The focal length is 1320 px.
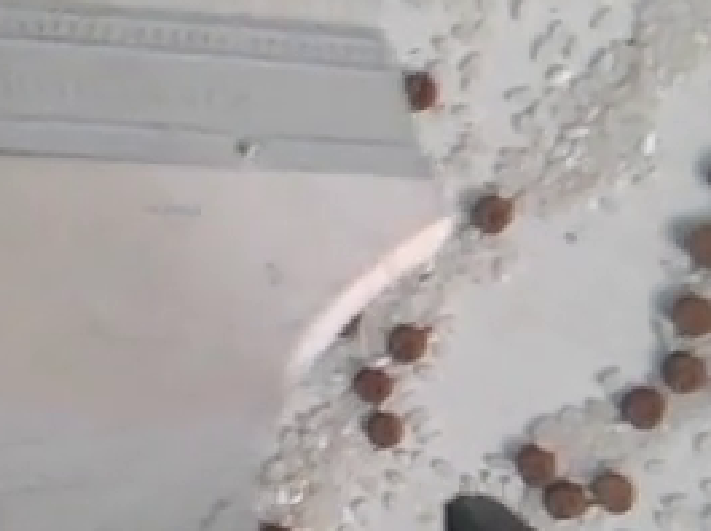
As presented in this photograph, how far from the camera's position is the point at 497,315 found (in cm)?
27.0

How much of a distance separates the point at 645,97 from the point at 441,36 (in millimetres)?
39

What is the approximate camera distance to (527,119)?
26.1 centimetres

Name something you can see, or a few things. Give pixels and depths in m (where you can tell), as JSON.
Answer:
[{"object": "silver ferrule", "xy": [159, 76]}, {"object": "cream handle", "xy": [105, 344], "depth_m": 0.125}]

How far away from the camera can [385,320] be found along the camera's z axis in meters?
0.27

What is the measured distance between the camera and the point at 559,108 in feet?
0.85

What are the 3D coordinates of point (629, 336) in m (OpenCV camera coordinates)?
(0.052, 0.014, 0.266)

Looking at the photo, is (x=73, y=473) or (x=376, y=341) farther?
(x=376, y=341)

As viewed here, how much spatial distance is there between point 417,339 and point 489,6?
0.07 meters

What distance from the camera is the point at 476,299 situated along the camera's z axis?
27.0 centimetres

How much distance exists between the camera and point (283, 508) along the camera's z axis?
11.25 inches

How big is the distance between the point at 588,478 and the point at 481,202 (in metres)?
0.06

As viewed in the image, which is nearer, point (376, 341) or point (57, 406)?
point (57, 406)

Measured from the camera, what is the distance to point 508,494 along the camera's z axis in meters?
0.28

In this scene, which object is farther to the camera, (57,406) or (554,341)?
(554,341)

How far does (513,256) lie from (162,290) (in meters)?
0.14

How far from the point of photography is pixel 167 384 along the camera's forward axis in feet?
0.41

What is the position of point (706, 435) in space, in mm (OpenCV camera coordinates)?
(66, 32, 267)
